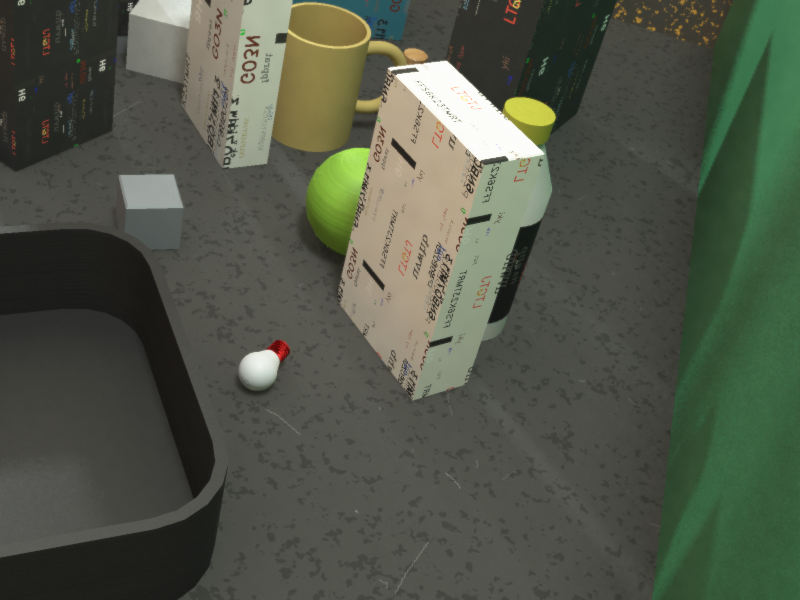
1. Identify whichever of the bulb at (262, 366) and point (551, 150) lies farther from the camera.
point (551, 150)
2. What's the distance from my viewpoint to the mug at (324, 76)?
817 millimetres
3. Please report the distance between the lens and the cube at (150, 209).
711 millimetres
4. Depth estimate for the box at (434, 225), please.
620 millimetres
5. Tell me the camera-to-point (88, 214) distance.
748 millimetres
